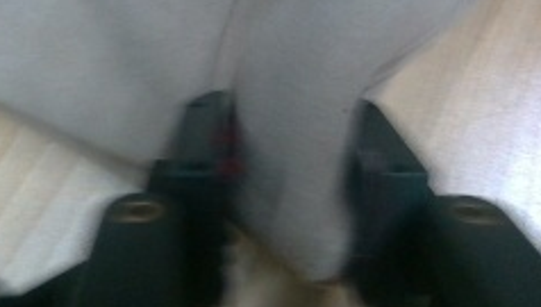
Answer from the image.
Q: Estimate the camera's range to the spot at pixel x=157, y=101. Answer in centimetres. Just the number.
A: 10.2
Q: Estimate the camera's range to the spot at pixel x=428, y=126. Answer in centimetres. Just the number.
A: 11.5
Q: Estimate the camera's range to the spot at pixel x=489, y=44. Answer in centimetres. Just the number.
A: 12.0
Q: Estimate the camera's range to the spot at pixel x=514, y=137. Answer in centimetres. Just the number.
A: 11.3
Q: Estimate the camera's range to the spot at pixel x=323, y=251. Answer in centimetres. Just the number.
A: 8.8
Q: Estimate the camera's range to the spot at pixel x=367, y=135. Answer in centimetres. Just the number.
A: 8.6
